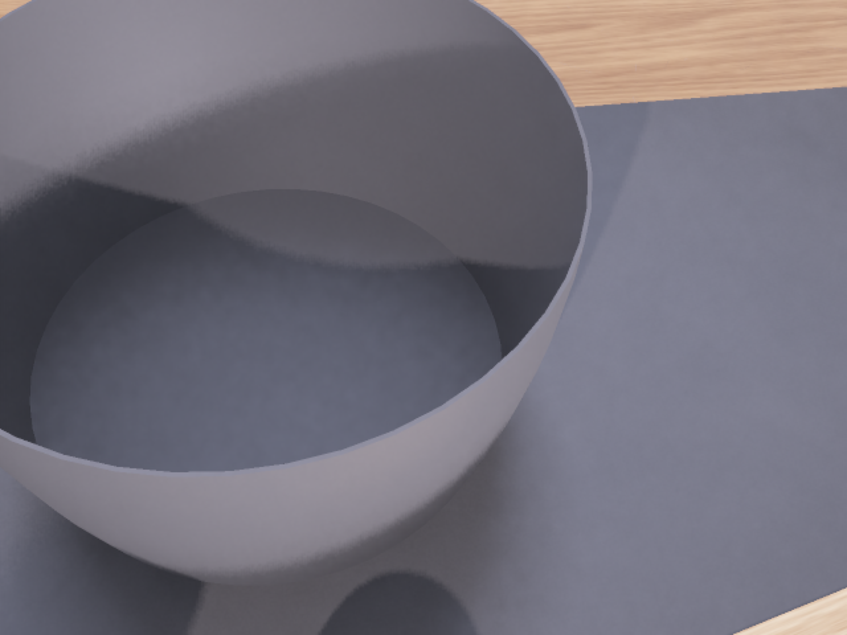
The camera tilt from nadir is 37 deg.
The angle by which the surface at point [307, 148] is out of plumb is 14 deg.
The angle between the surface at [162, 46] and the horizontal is 82 deg.
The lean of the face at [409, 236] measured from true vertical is 90 deg.
